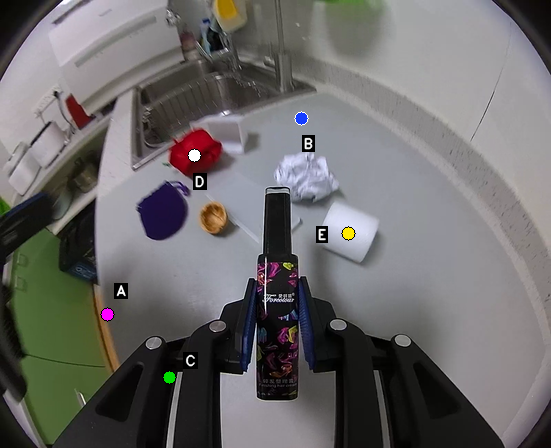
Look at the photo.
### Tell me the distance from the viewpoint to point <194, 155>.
0.234 m

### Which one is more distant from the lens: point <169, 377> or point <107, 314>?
Point <107, 314>

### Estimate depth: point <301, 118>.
0.318 m

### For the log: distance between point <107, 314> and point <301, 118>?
0.405 m

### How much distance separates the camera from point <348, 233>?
0.169 m

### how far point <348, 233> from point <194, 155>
0.197 m

